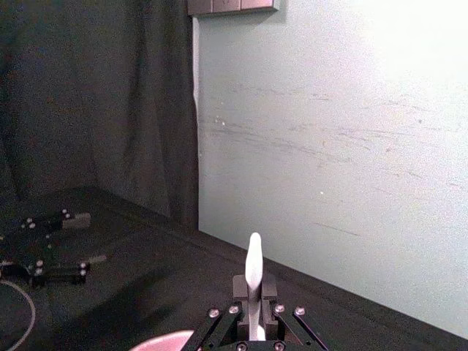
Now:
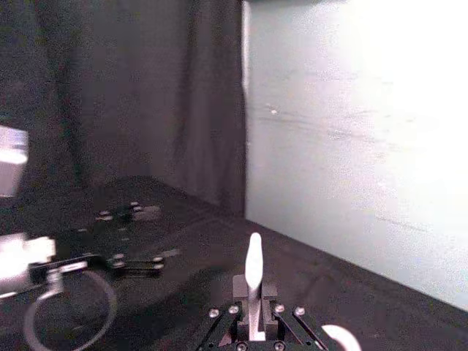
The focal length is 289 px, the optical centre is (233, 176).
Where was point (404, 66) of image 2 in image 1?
[337, 84]
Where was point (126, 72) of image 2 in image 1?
[71, 79]
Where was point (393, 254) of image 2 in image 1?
[334, 259]
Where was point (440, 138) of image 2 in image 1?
[369, 150]
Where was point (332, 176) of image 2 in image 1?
[278, 186]
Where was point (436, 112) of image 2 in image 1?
[365, 126]
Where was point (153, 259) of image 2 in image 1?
[79, 265]
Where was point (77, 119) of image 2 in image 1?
[14, 126]
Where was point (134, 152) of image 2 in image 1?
[80, 161]
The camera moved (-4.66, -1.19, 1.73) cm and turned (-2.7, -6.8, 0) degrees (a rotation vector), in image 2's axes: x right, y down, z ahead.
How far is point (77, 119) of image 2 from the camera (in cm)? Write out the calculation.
In image 1: (14, 126)
Lens distortion: small
Without the rotation = (14, 126) rotated by (2.7, 6.8, 0) degrees = (62, 116)
Shift in x = 62 - 77 = -15 px
Pixels from centre = 62 - 233 = -171 px
Depth = (focal length × move right - pixels from centre × move ahead) / shift = (289 × (-4.66) - (-171) × 1.73) / (-15) = (-1346.74 - (-295.83)) / (-15) = -1050.91 / (-15) = 70.1 cm
